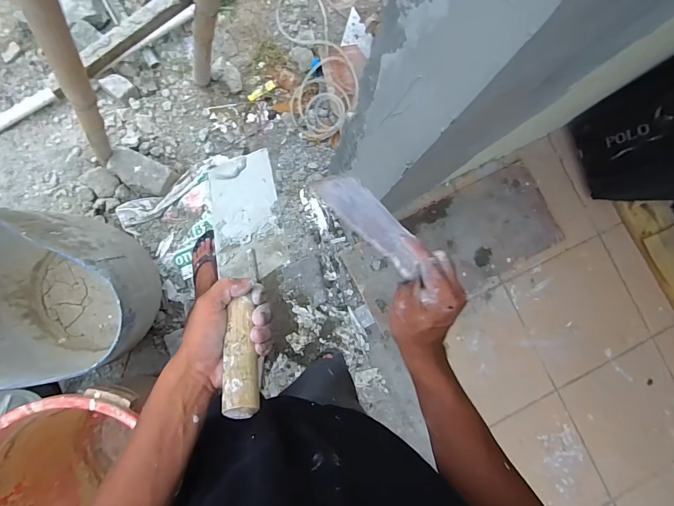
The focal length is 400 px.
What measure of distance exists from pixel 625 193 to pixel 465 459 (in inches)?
52.24

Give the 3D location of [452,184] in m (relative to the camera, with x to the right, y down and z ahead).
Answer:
(0.394, -0.234, 1.384)

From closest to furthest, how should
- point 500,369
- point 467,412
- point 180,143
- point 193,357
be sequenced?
point 193,357 < point 467,412 < point 500,369 < point 180,143

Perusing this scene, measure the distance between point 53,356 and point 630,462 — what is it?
78.35 inches

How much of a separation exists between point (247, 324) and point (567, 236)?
1368mm

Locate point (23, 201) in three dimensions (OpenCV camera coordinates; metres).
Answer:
(-1.115, -0.181, 1.367)

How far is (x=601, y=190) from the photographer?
4.638ft

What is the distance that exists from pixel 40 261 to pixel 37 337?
10.55 inches

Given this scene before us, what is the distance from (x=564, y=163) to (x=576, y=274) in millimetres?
391

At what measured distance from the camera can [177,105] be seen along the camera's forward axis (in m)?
1.501

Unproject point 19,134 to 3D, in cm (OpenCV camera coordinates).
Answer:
(-115.3, -42.9, 140.2)

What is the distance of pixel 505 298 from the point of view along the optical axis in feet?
4.545

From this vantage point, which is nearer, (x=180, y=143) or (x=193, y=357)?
(x=193, y=357)

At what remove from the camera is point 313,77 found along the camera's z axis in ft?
4.997

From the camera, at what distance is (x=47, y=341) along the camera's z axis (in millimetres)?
1304

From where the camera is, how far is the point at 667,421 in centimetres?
140.3

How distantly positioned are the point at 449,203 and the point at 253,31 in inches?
39.10

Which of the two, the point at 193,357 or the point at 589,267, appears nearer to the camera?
the point at 193,357

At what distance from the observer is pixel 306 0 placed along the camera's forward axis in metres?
1.543

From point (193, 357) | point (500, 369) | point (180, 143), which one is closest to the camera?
point (193, 357)

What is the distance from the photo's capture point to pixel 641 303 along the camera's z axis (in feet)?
4.706

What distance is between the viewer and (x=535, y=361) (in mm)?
1377
